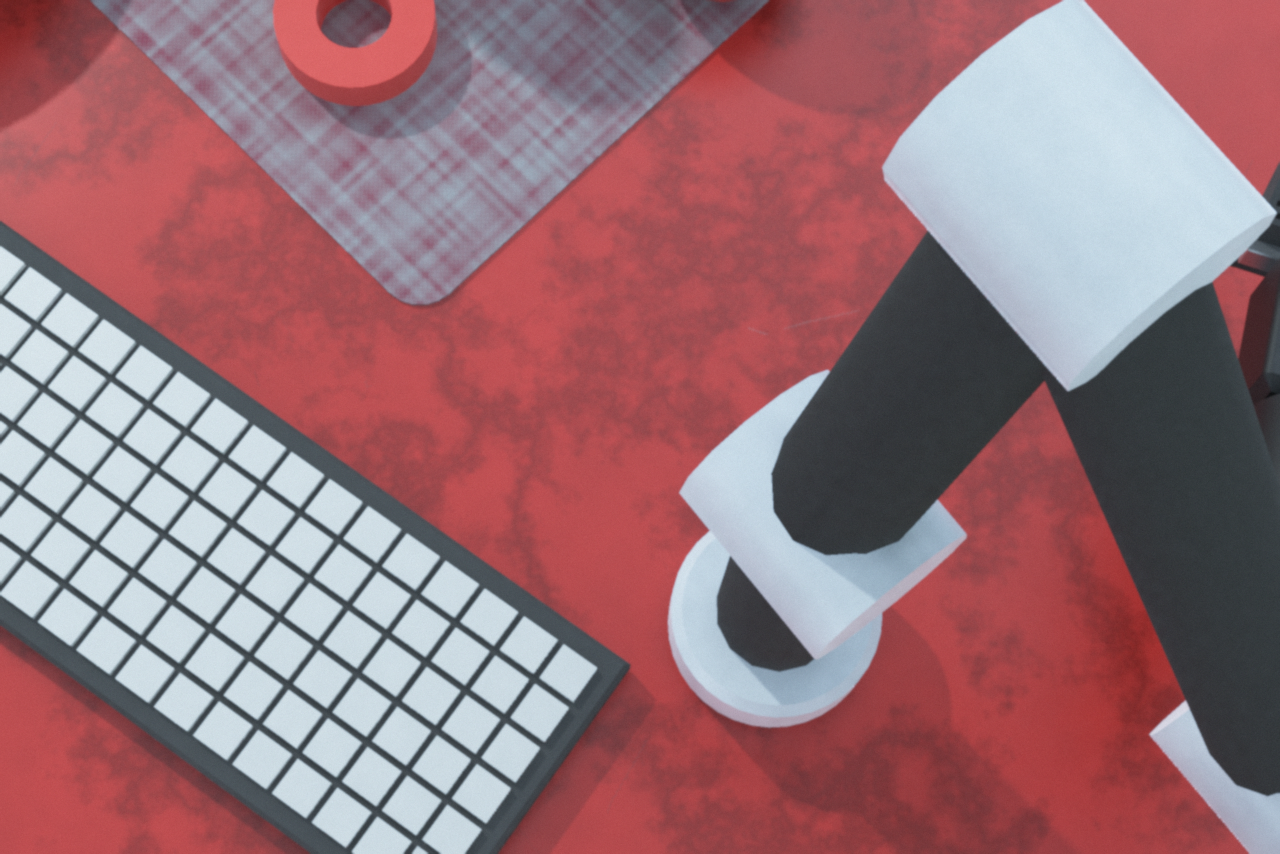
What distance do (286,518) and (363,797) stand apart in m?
0.11

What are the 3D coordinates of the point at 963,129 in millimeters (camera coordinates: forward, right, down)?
(503, 73, -67)

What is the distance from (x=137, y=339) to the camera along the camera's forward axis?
900 millimetres

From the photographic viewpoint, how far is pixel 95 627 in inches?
34.07

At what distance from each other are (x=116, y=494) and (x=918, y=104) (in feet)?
1.22

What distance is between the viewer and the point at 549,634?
87.0 cm

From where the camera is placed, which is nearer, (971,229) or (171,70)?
(971,229)

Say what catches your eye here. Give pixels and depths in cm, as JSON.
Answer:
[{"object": "keyboard", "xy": [265, 593], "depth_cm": 87.1}]

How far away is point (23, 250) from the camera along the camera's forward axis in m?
0.91

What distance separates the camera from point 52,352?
0.90 m

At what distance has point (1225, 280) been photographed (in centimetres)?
93.6

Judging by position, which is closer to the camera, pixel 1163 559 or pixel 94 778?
pixel 1163 559

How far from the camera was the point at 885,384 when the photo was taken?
589mm

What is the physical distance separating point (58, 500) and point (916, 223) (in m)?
0.37

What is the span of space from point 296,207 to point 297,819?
255 mm

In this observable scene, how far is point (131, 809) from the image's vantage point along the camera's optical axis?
86.4 centimetres

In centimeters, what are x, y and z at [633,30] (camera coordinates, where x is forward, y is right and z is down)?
(95.7, -0.3, -17.0)

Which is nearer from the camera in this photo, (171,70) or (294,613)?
(294,613)
